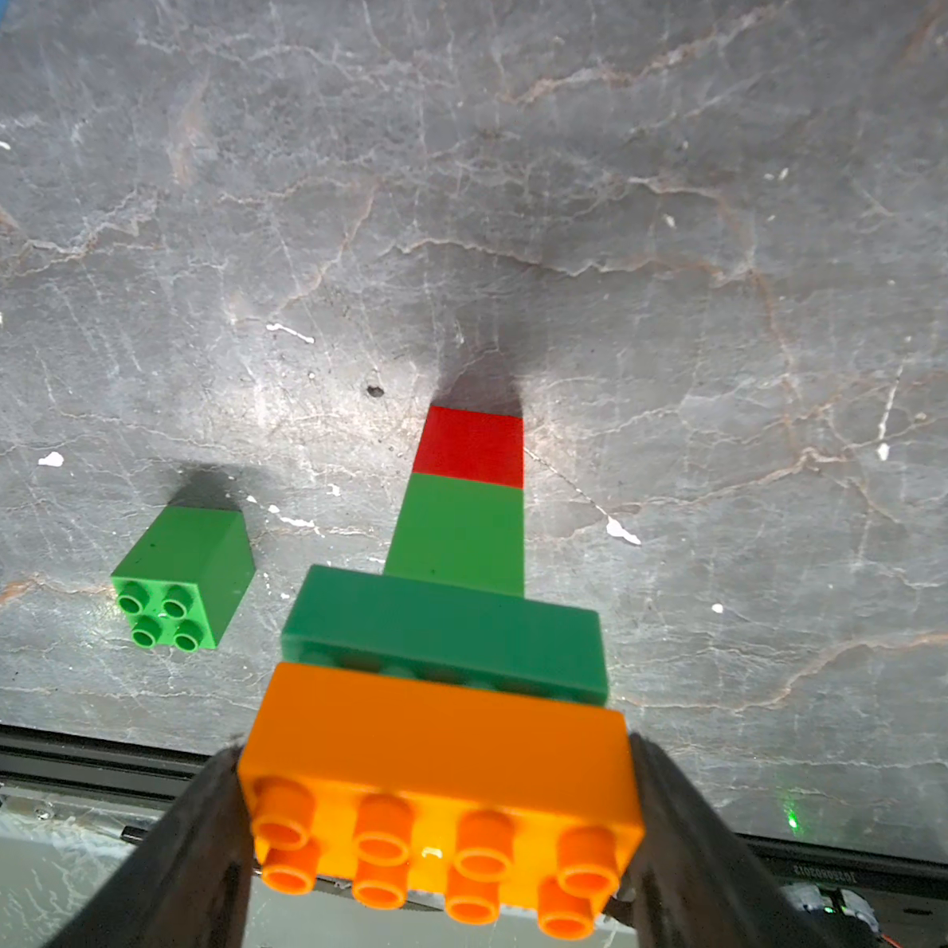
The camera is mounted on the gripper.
For a straight-on approach to the dark green oblong plastic brick @ (x=441, y=632), what lateral and vertical repositioning does the gripper need first? Measure in mm. Roughly is fine. Count left and up as positive.
[0, 14]
For a straight-on approach to the red square plastic brick @ (x=471, y=443), what lateral and vertical repositioning does the gripper need first? Measure in mm. Roughly is fine. Positive means left and up.
[-9, 21]
For a straight-on approach to the orange oblong studded plastic brick @ (x=434, y=761), what lateral and vertical repositioning does the gripper need first? Measure in mm. Roughly is fine. Positive means left and up.
[1, 10]
For a straight-on approach to the light green square plastic brick @ (x=459, y=530), what lateral and vertical repositioning does the gripper need first? Measure in mm. Roughly is fine. Positive means left and up.
[-4, 14]
The green square studded plastic brick @ (x=186, y=572) sits on which side of the fingers, left or right?
left
how far in front of the tool tip is the green square studded plastic brick @ (x=186, y=572), along the approach
Measure in mm. Roughly is fine.
89
